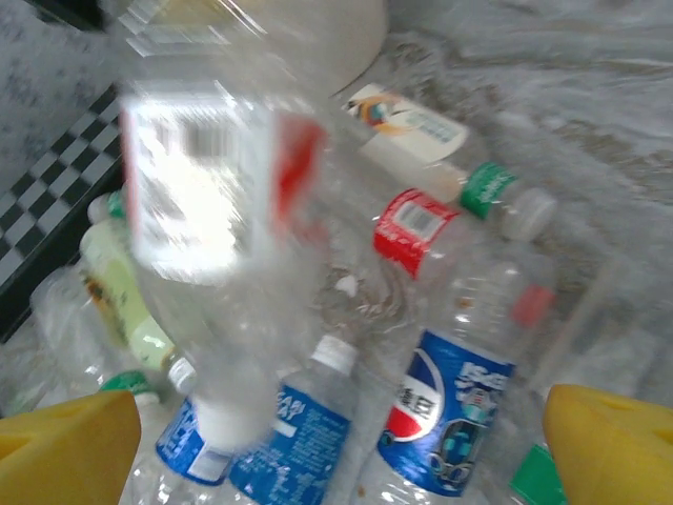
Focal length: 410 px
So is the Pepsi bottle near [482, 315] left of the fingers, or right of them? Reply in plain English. Easy: right.
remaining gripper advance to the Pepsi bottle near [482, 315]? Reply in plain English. 12.6 cm forward.
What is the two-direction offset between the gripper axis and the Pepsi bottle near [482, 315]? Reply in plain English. Move the gripper 8.1 cm right and 5.9 cm down.
